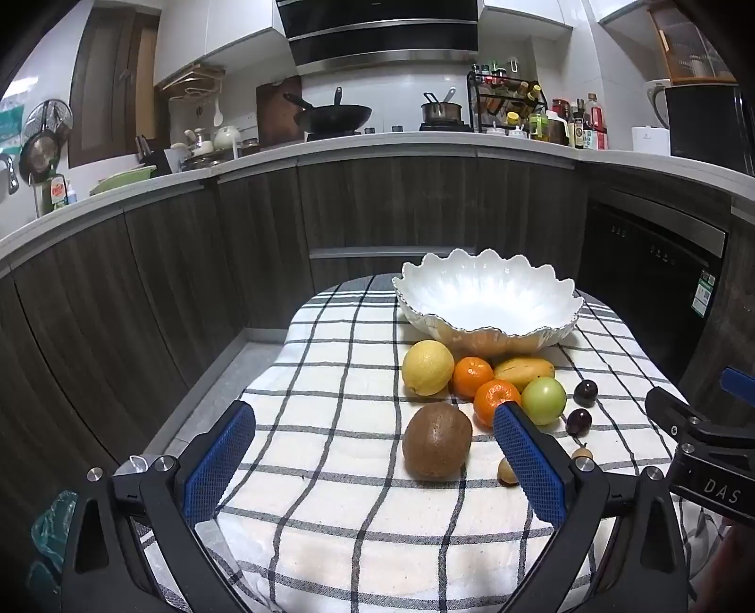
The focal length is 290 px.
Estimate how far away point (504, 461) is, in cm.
20.1
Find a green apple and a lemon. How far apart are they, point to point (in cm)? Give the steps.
Green apple: at (543, 399), depth ≈ 23.2 cm
Lemon: at (428, 362), depth ≈ 28.7 cm
Offset across the image ≈ 10.8 cm
Depth offset = 28.7 − 23.2 = 5.5 cm
Distance = √(offset across the image² + depth offset²) = √(10.8² + 5.5²) = 12.1 cm
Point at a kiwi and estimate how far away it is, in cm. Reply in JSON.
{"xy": [436, 441], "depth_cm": 20.1}
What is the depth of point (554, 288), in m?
0.410
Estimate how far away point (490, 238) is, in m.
0.896
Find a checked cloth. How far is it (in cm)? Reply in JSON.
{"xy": [323, 524], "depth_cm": 18.1}
